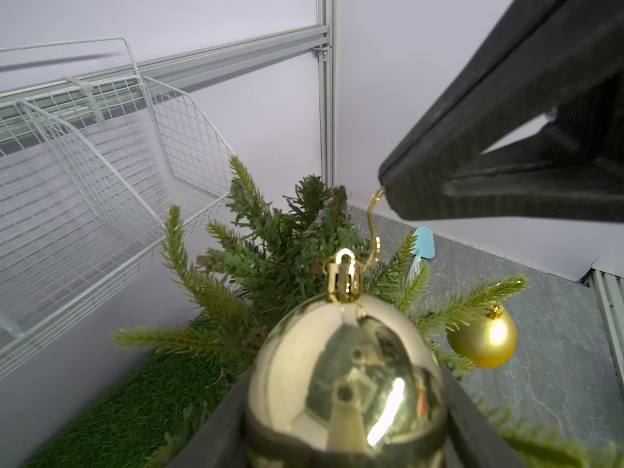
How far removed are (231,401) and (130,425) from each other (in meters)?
0.437

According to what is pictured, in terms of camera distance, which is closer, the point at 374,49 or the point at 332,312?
the point at 332,312

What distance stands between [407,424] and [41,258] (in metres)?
0.441

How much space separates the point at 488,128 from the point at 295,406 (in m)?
0.072

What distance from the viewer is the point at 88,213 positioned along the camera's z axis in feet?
1.211

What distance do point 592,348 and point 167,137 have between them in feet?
2.639

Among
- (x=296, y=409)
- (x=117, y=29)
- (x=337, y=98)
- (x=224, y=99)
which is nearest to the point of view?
(x=296, y=409)

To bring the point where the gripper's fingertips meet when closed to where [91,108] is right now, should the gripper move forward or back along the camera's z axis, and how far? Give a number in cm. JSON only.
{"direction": "forward", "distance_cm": 22.9}

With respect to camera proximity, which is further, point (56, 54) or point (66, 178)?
point (66, 178)

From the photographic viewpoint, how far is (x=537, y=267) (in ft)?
1.976

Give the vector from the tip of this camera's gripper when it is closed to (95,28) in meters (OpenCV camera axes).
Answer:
(-0.247, -0.262, 0.220)

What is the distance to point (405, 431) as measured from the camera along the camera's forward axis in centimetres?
5.9

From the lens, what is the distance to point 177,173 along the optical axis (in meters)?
0.450

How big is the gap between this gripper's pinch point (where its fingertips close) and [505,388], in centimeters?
48.5

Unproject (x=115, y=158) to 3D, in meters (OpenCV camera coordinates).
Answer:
(-0.254, -0.093, 0.373)

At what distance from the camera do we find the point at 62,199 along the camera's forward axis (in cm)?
34.2

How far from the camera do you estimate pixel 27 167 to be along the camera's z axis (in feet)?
1.015

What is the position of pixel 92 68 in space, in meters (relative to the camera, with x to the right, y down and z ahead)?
(-0.245, -0.176, 0.324)

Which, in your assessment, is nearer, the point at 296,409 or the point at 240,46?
the point at 296,409

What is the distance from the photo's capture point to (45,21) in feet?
0.933

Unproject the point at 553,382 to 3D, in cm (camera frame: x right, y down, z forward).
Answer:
(41.3, 23.8, 40.8)

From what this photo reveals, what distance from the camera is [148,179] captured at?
417mm

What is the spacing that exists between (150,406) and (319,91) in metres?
0.686

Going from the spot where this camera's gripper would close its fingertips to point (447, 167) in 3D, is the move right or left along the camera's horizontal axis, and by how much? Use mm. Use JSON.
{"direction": "right", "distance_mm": 22}

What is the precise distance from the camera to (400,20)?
0.521 meters

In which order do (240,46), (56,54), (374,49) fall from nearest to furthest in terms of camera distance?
(56,54) < (240,46) < (374,49)

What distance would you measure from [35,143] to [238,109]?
0.908 ft
